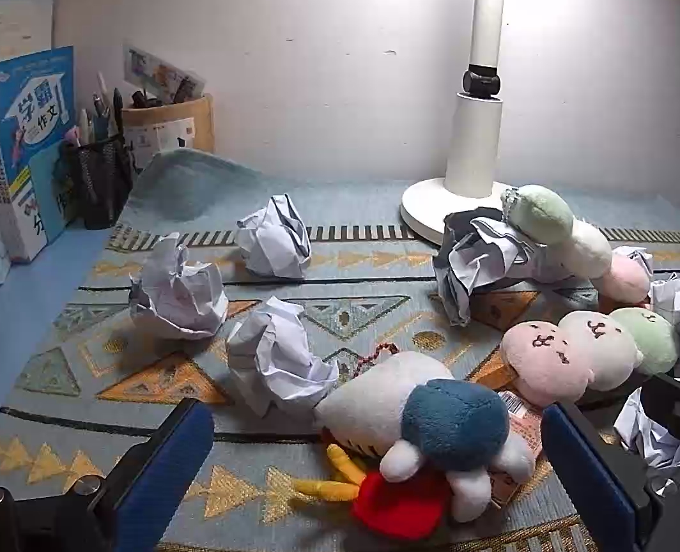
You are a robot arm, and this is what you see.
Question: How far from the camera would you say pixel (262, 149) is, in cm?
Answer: About 40.6 centimetres

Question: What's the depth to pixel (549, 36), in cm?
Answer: About 33.2 centimetres

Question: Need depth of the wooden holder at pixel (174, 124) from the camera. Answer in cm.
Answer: About 31.5 centimetres

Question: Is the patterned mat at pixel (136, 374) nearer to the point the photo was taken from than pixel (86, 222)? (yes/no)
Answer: Yes

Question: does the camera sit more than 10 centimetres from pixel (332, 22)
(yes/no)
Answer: Yes

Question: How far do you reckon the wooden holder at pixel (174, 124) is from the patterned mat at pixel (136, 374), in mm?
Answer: About 226 millimetres

